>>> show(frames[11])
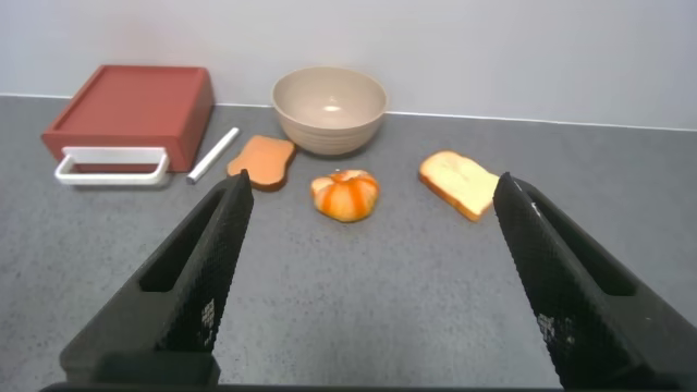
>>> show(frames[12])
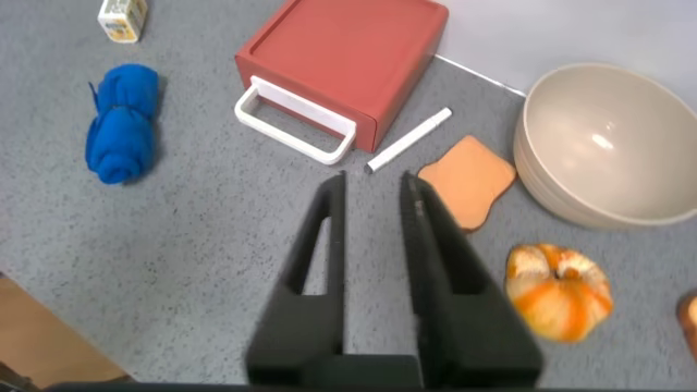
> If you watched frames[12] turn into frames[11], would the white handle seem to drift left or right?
left
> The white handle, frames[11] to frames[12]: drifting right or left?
right
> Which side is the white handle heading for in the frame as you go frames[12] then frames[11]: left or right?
left
